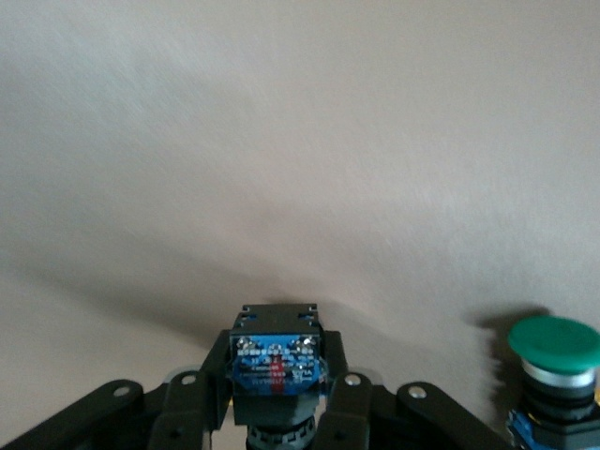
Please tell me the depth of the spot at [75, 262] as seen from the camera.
The spot at [75, 262] sits about 171 mm away.
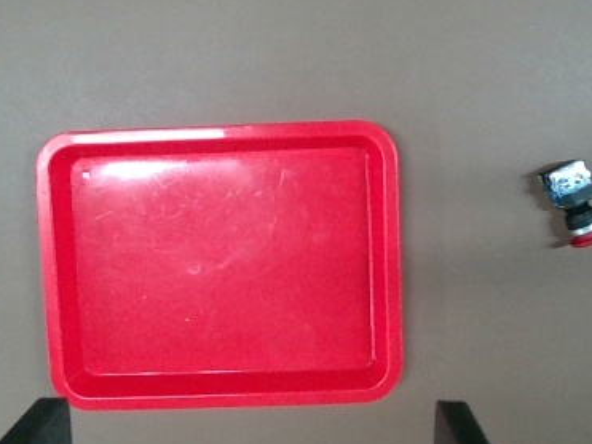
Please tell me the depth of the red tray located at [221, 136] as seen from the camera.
The red tray located at [221, 136] sits about 564 mm away.
